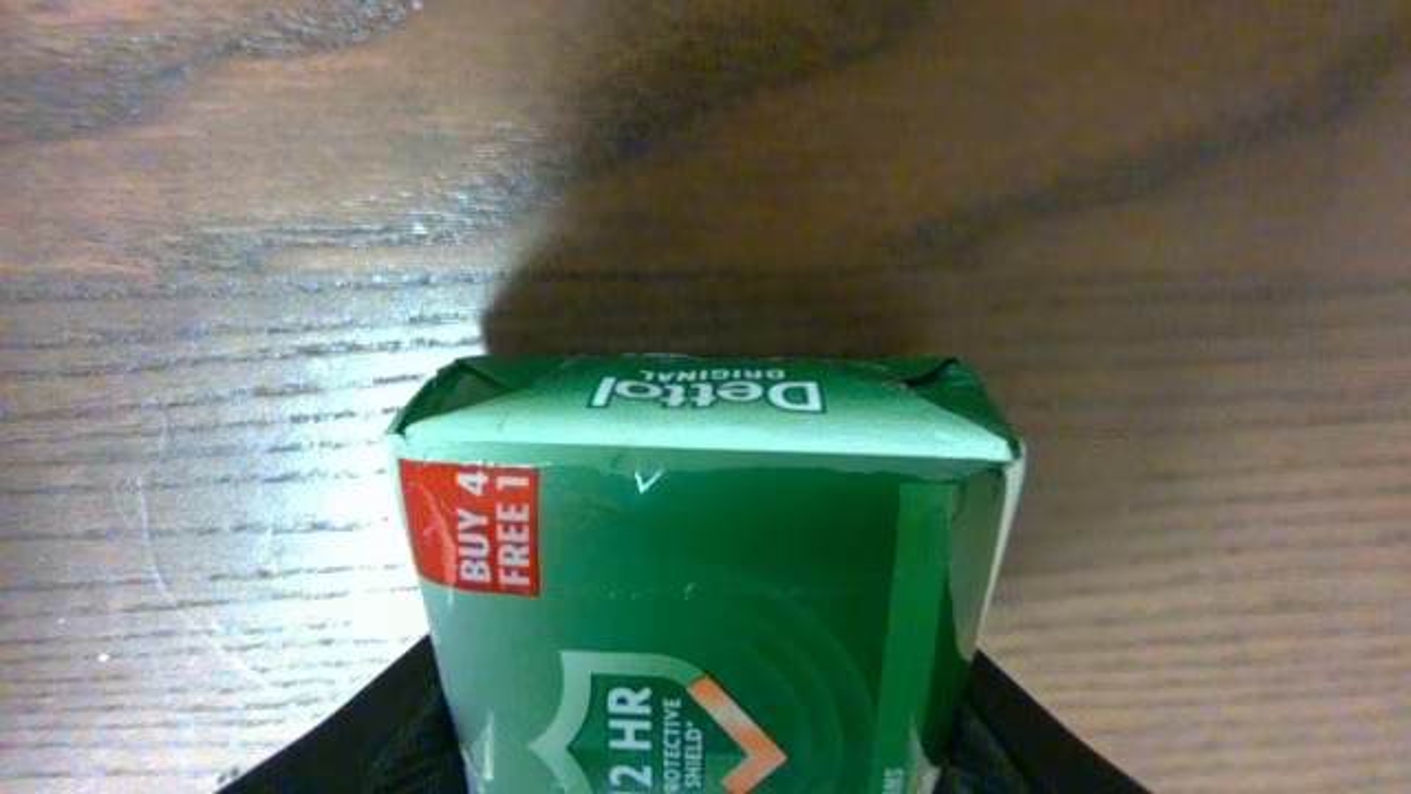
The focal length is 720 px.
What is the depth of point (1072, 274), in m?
0.078
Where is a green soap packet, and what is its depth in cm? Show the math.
Location: (708, 528)
Edges: (419, 574), (995, 574)
Span in pixels = 995 - 419 = 576 px
Real span ~ 5.1 cm
Distance from the camera = focal length * real span / span in pixels = 720 * 5.1 / 576 = 6.4 cm
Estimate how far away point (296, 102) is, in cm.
7.2
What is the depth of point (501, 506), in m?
0.060
